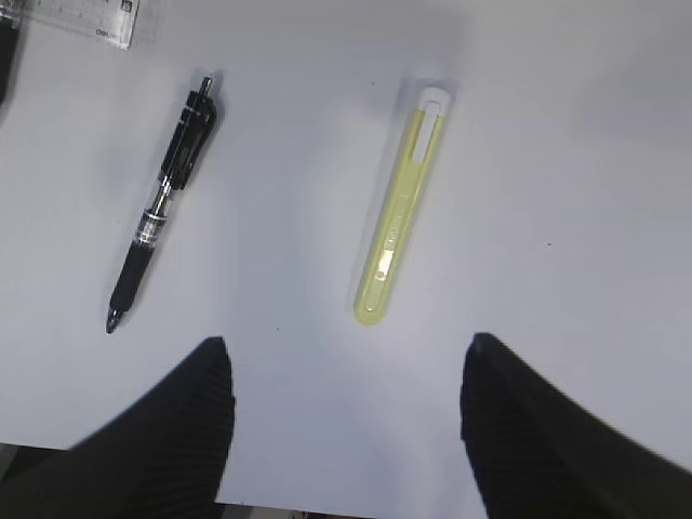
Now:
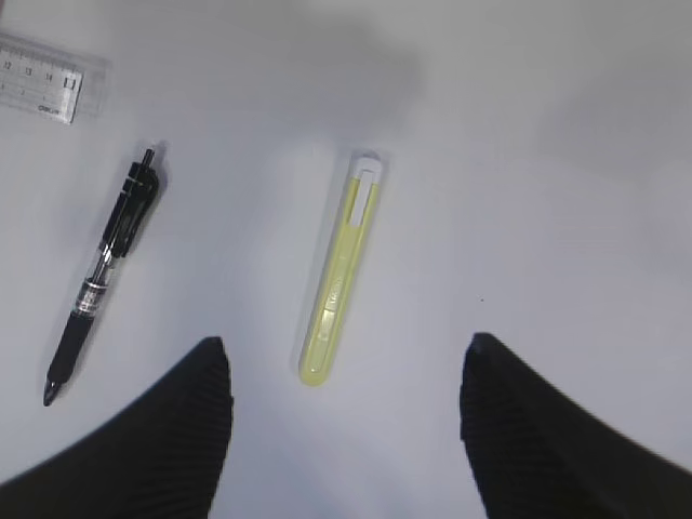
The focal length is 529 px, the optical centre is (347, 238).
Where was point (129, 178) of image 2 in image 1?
[186, 108]
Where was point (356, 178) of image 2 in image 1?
[421, 110]
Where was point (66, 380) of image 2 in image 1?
[127, 308]
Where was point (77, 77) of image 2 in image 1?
[134, 1]
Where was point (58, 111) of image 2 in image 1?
[115, 36]
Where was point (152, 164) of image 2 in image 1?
[210, 94]
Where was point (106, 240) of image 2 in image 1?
[165, 171]
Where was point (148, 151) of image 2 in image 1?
[206, 80]
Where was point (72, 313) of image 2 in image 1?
[133, 243]
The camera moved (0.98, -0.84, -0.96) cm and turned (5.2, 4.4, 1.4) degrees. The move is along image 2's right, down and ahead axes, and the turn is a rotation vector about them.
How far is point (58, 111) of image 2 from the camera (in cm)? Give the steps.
Match in image 1: (115, 36)
Lens distortion: small
With the camera's turn undone = (115, 36) rotated by (-5.2, -4.4, -1.4) degrees = (68, 89)
Shift in y = 89 − 111 = -22 px
Pixels from centre = 89 − 238 = -149 px
Depth = (focal length × move down − pixels from centre × move ahead) ÷ shift = (529 × (-0.84) − (-149) × (-0.96)) ÷ (-22) = (-444.36 − 143.04) ÷ (-22) = -587.4 ÷ (-22) = 26.7 cm
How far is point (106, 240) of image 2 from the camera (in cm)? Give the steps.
Match in image 1: (165, 171)
Lens distortion: small
With the camera's turn undone = (165, 171) rotated by (-5.2, -4.4, -1.4) degrees = (119, 223)
Shift in y = 223 − 240 = -17 px
Pixels from centre = 223 − 238 = -15 px
Depth = (focal length × move down − pixels from centre × move ahead) ÷ shift = (529 × (-0.84) − (-15) × (-0.96)) ÷ (-17) = (-444.36 − 14.4) ÷ (-17) = -458.76 ÷ (-17) = 27.0 cm
